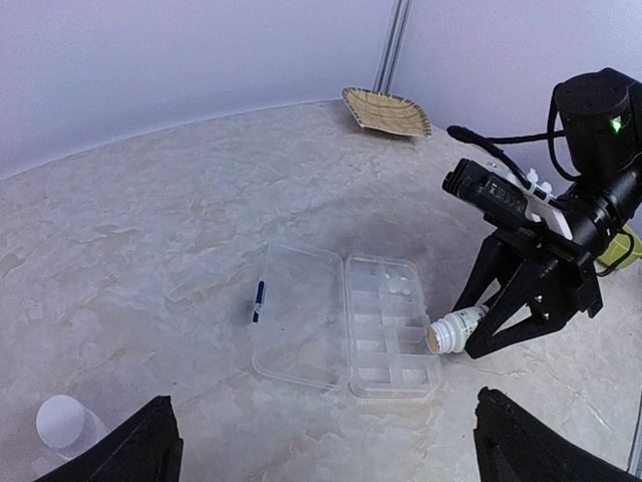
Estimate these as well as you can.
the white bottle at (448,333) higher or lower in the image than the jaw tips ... Higher
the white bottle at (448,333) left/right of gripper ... Right
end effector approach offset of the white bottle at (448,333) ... 0.115 m
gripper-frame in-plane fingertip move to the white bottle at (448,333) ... 0.087 m right, 0.071 m down
